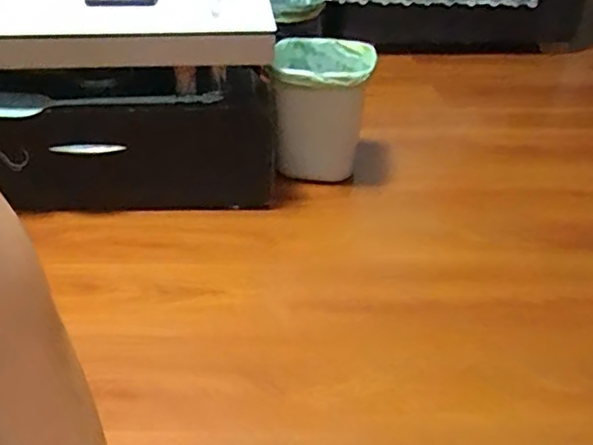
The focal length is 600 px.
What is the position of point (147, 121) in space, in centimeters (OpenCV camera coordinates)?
(-33.4, -22.4, 129.3)

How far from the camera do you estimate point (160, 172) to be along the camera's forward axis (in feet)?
4.329

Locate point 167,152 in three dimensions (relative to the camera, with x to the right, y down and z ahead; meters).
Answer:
(-0.290, -0.157, 1.306)

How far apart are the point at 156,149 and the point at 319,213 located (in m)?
0.411

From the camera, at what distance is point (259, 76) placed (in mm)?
1408

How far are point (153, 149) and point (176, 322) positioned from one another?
41.8 cm

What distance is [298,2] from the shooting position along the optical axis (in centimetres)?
199.1

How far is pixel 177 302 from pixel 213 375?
207mm

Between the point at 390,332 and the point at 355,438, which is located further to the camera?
the point at 390,332

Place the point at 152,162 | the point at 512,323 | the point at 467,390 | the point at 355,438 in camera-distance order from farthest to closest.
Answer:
the point at 152,162 → the point at 512,323 → the point at 467,390 → the point at 355,438

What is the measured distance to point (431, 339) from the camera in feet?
3.613

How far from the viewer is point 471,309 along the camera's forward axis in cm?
120.3

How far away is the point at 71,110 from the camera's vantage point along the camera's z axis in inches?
51.45

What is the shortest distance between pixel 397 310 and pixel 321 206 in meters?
0.388

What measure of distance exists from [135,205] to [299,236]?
37.8 centimetres

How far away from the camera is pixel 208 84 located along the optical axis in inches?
49.72

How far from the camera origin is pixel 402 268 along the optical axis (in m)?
1.305

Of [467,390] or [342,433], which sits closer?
[342,433]

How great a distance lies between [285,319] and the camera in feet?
3.653

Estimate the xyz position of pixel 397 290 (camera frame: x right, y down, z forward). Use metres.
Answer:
(0.191, 0.132, 1.226)

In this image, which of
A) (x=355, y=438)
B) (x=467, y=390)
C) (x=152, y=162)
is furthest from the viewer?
(x=152, y=162)

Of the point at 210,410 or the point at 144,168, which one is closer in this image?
the point at 210,410

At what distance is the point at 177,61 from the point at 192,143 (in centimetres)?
17.7
